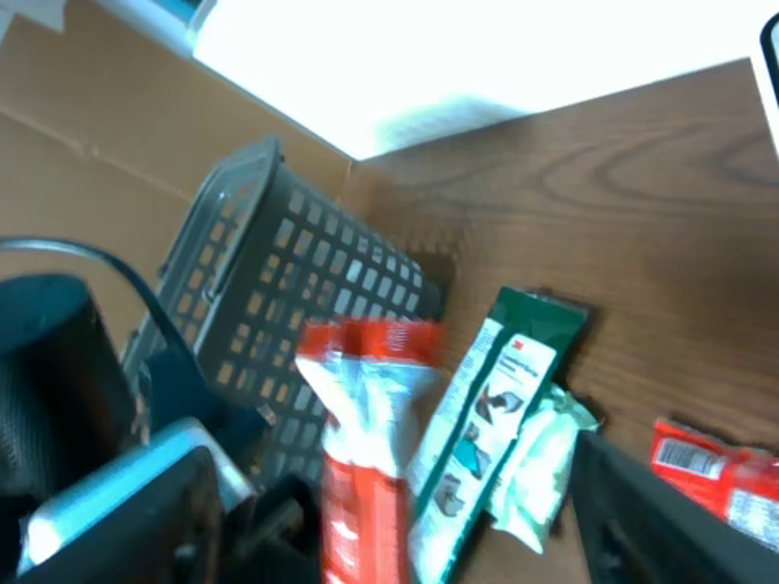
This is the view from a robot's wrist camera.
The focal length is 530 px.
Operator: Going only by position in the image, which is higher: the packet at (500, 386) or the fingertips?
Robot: the packet at (500, 386)
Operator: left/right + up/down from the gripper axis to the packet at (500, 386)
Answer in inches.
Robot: right: 4.2 and down: 8.3
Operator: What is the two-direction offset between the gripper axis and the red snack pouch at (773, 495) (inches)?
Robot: right: 8.8 and down: 6.3
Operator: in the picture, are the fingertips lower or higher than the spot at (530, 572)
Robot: higher
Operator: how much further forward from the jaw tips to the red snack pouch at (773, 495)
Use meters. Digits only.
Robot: 0.153
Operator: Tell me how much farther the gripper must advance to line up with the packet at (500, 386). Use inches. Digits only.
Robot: 13.1
